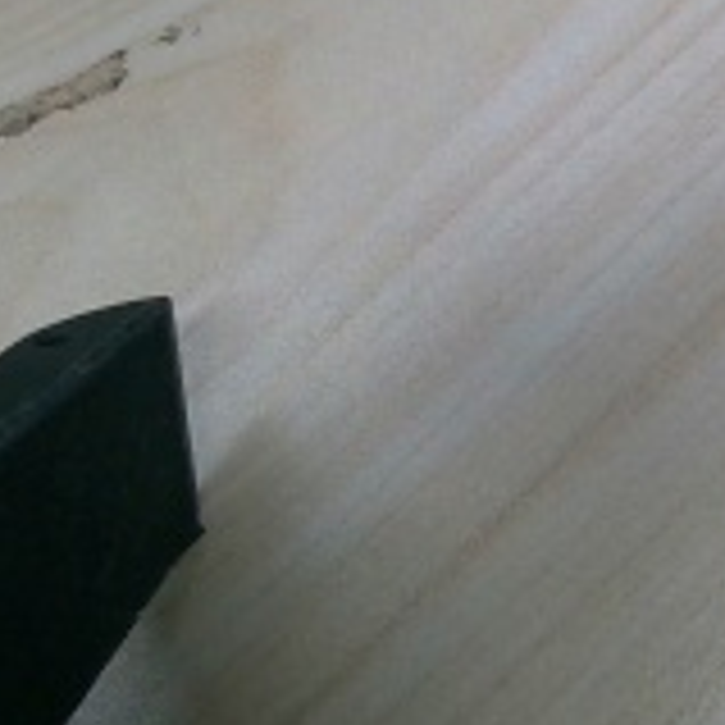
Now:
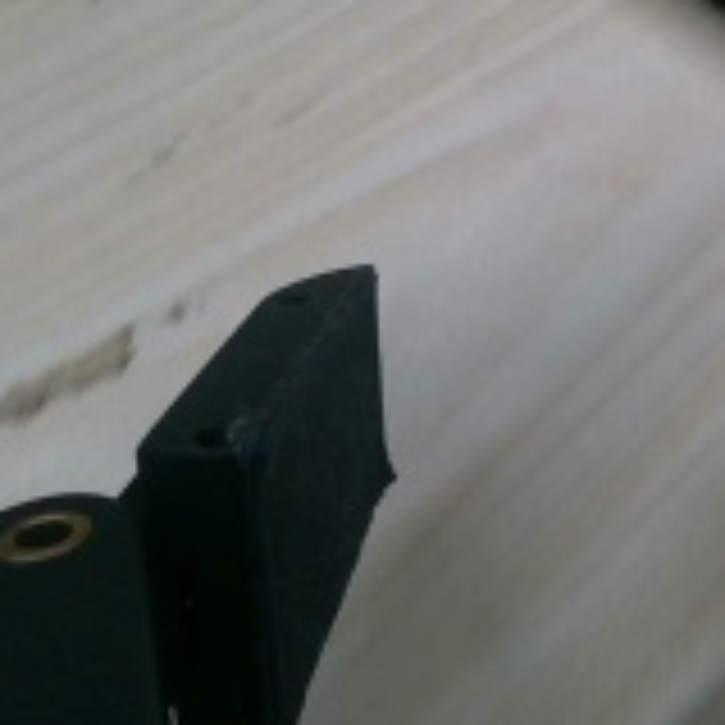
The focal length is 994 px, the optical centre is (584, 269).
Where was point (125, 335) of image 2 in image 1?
[117, 58]
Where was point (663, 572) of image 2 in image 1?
[682, 263]
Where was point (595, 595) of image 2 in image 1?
[609, 286]
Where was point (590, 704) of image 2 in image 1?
[605, 388]
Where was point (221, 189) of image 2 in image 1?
out of view
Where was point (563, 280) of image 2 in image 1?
out of view
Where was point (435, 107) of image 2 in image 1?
out of view
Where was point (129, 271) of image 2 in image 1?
out of view
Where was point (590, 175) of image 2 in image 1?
out of view
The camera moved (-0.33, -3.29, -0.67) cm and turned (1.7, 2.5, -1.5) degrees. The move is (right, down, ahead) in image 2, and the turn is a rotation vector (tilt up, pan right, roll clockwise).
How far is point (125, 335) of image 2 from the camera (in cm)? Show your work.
Same point in image 1: (117, 58)
Lens distortion: small
Without the rotation = (117, 58) rotated by (-1.7, -2.5, 1.5) degrees = (71, 72)
Disparity in y = 72 − 335 = -263 px
Pixels from centre = 72 − 269 = -197 px
Depth = (focal length × move down − pixels from centre × move ahead) / disparity = (994 × (-3.29) − (-197) × (-0.67)) / (-263) = (-3270.26 − 131.99) / (-263) = -3402.25 / (-263) = 12.9 cm
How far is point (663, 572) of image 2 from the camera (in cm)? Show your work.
Same point in image 1: (682, 263)
Lens distortion: small
Without the rotation = (682, 263) rotated by (-1.7, -2.5, 1.5) degrees = (638, 294)
Disparity in y = 294 − 572 = -278 px
Pixels from centre = 294 − 269 = 25 px
Depth = (focal length × move down − pixels from centre × move ahead) / disparity = (994 × (-3.29) − 25 × (-0.67)) / (-278) = (-3270.26 − (-16.75)) / (-278) = -3253.51 / (-278) = 11.7 cm
